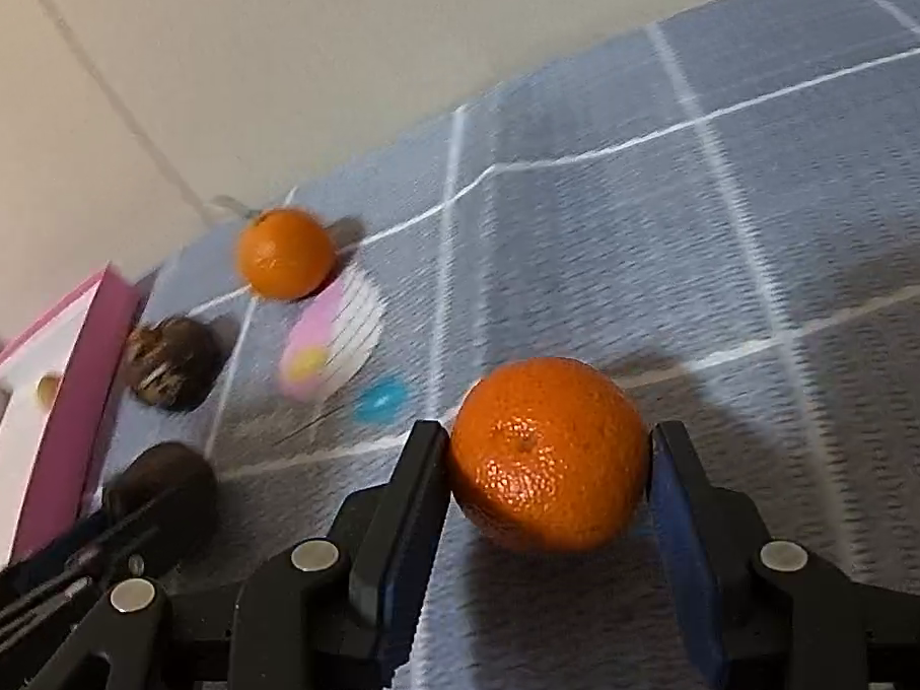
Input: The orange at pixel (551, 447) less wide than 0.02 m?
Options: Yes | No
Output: No
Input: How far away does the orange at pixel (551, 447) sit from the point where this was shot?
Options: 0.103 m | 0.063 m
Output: 0.103 m
